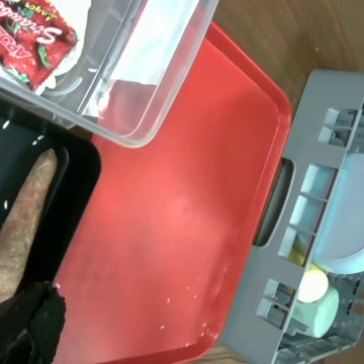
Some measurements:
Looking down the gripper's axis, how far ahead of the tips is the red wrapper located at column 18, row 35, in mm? 165 mm
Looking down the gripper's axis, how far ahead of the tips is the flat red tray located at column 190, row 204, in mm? 282 mm
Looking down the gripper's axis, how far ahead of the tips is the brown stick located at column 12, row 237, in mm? 130 mm
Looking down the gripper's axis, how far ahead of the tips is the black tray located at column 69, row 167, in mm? 187 mm
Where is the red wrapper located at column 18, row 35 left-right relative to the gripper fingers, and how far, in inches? 5.2 in left
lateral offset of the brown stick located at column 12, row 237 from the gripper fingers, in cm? 15.6 cm left
